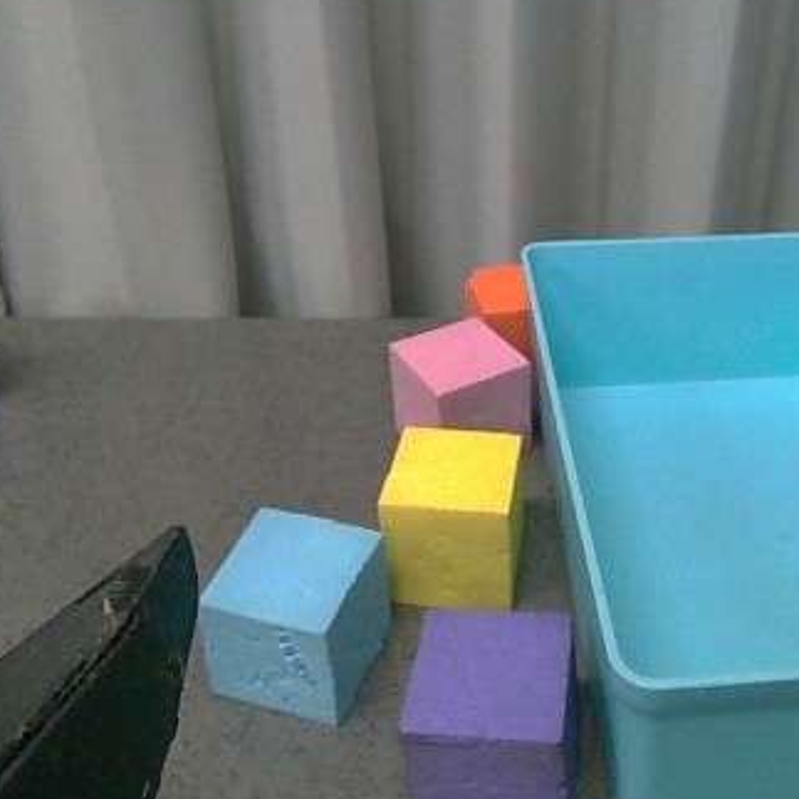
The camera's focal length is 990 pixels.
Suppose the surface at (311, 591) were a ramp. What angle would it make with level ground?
Around 3°
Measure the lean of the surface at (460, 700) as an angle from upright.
Around 87°
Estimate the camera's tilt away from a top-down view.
Around 57°
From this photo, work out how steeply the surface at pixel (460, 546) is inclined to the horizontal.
Around 86°
